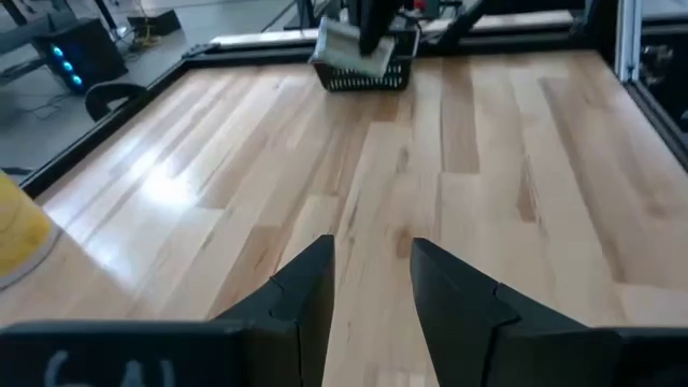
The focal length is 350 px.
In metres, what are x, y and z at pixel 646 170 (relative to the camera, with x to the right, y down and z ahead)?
(0.294, -0.026, 0.338)

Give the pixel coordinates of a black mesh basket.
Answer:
(370, 74)

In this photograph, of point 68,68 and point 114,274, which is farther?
point 68,68

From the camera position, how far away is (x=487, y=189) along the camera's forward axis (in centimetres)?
34.8

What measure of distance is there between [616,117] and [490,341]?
467 millimetres

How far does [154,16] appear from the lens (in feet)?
11.392

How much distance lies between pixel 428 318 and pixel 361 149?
0.350 meters

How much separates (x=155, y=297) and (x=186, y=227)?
8.4 cm

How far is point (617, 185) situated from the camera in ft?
1.075

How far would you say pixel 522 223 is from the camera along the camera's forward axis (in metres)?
0.311

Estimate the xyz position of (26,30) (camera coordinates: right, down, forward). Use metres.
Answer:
(-2.627, -1.360, 2.832)

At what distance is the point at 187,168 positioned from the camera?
448mm

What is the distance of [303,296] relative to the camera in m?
0.067

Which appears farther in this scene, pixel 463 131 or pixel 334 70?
pixel 334 70

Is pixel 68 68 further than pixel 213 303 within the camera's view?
Yes

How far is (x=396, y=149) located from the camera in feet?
1.370

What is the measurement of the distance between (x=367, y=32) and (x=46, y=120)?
3.443m

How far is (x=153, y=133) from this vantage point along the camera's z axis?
531mm
